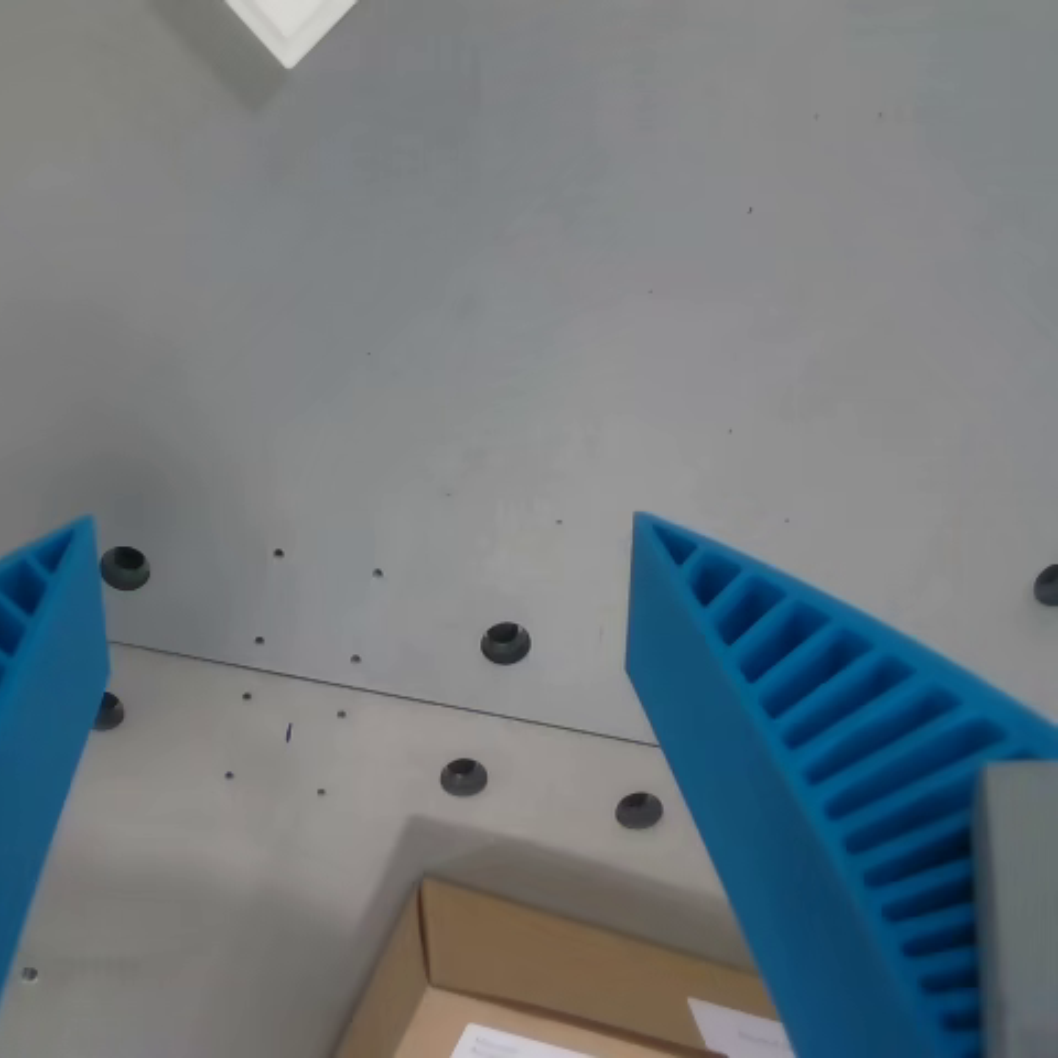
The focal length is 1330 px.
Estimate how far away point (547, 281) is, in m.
0.429
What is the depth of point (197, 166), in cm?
41.2
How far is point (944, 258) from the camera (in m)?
0.427
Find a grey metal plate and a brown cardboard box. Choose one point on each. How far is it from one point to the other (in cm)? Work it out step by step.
Grey metal plate: at (530, 331), depth ≈ 43.7 cm
Brown cardboard box: at (552, 981), depth ≈ 50.0 cm
Gap in the image plane ≈ 23.4 cm
Depth gap = 50.0 − 43.7 = 6.3 cm
Distance = √(gap in the image plane² + depth gap²) = √(23.4² + 6.3²) = 24.2 cm
